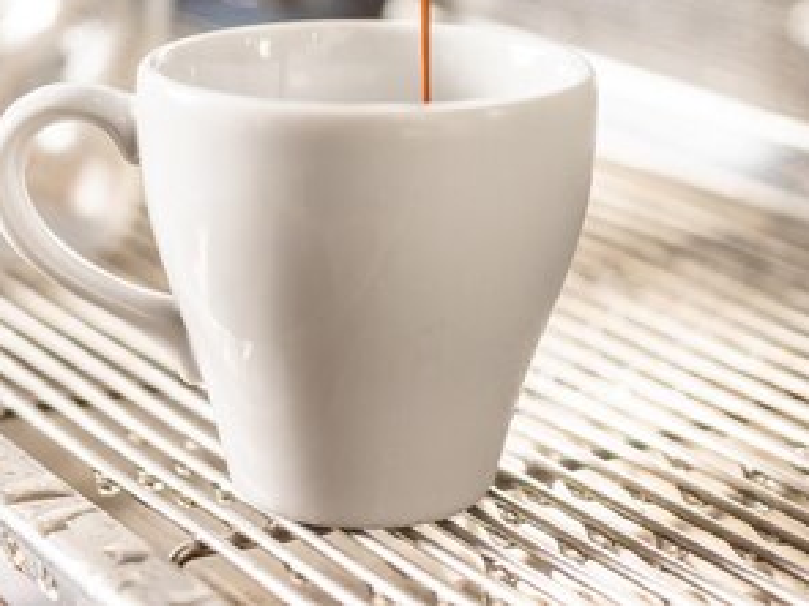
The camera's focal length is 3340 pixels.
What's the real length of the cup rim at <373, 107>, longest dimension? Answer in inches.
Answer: 2.4in
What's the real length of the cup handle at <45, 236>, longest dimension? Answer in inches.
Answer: 1.8in
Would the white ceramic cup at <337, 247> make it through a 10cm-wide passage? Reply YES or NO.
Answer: YES
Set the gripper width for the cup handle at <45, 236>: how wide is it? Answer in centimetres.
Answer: 2.1cm
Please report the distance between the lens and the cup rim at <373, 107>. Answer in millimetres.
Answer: 434mm
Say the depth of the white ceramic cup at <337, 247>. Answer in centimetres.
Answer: 43.8cm
